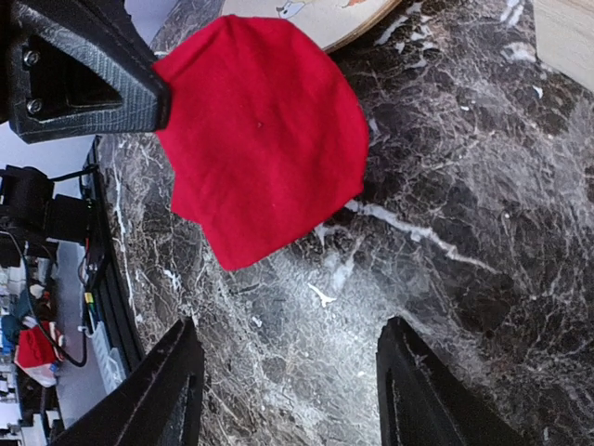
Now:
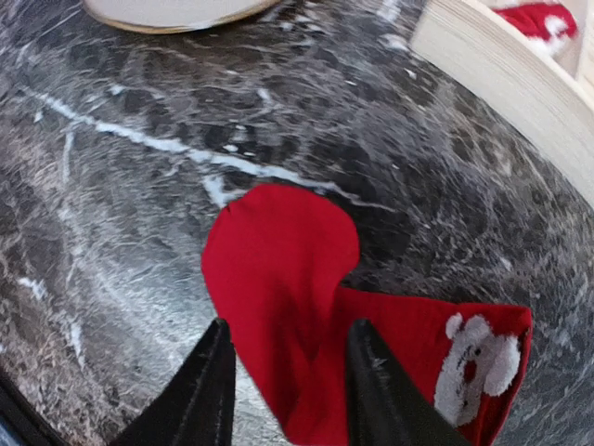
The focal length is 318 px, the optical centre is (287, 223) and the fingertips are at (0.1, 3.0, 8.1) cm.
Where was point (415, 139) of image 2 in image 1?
[537, 180]
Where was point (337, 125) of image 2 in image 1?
[445, 161]
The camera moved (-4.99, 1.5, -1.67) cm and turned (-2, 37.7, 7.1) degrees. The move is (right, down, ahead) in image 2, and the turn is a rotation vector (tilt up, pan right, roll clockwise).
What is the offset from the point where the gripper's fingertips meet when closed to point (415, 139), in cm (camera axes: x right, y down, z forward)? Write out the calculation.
In image 1: (537, 180)
Lens distortion: too large to triangulate
Estimated depth ~ 15.0 cm
Right of the camera ~ 6.5 cm
Down from the camera ~ -4.3 cm
Offset = (right, down, depth) - fingertips = (6.5, -4.3, 15.0) - (0.1, 3.0, 8.1) = (6.4, -7.3, 6.9) cm
Between the fingers? no
